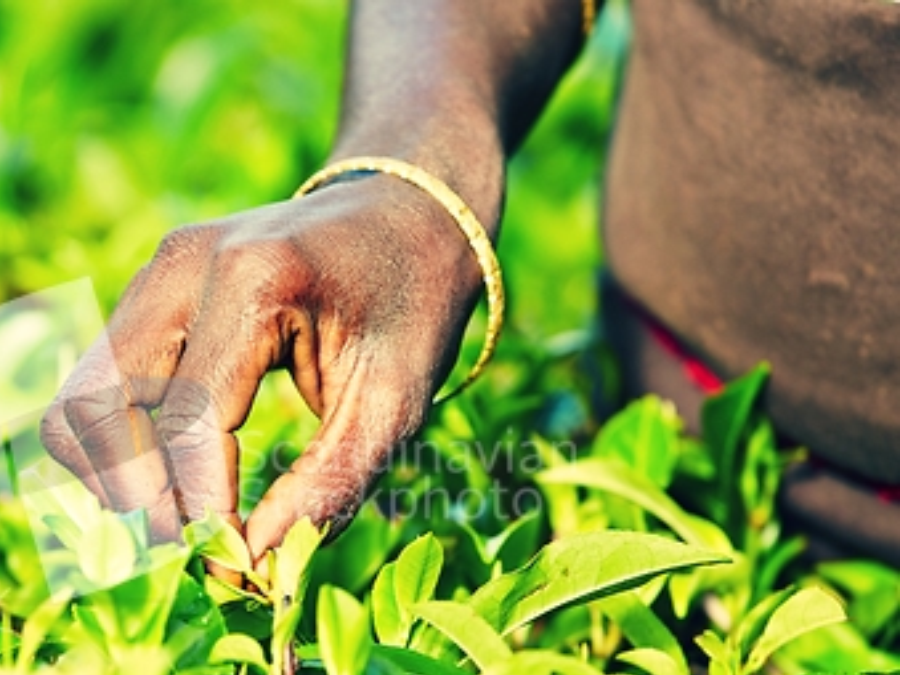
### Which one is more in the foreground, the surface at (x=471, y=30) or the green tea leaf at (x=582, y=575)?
The green tea leaf at (x=582, y=575) is nearer the lens.

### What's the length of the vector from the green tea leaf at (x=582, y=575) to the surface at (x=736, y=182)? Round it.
That's roughly 22 cm.

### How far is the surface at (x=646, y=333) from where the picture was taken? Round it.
About 81 cm from the camera.

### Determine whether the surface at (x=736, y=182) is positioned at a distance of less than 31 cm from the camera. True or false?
false

